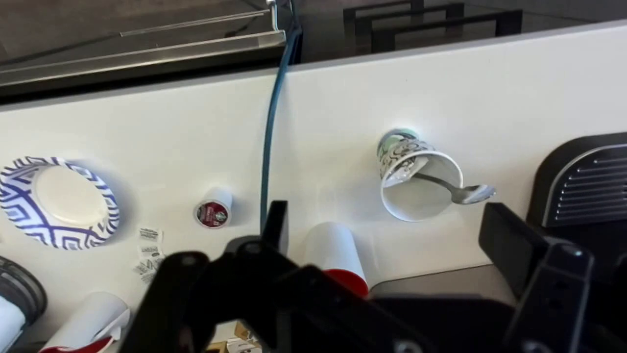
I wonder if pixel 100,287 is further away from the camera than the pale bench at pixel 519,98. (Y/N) Y
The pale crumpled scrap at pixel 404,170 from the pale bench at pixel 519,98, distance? about 19.4 cm
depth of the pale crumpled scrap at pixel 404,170 about 39.2 cm
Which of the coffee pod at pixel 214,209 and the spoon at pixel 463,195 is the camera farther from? the coffee pod
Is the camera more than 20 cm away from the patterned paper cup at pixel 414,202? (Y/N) Y
